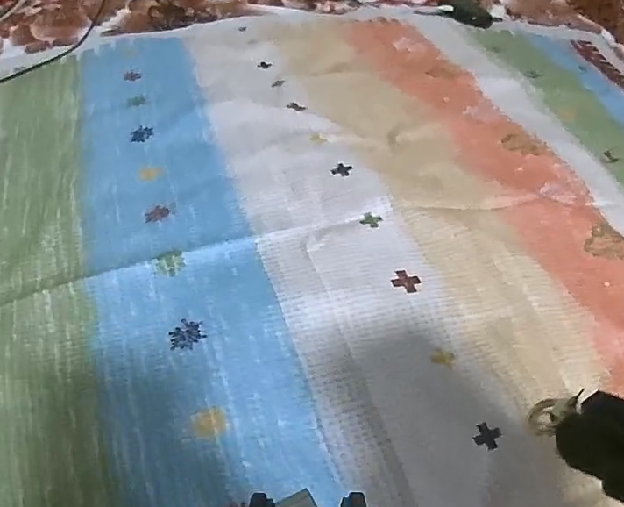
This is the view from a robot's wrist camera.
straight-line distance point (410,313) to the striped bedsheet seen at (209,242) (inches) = 5.6
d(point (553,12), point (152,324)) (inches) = 34.8
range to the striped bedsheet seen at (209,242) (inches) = 14.4
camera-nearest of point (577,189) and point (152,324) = point (152,324)
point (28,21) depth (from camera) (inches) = 25.6
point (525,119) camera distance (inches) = 21.3
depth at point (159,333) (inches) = 12.3
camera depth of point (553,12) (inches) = 32.8
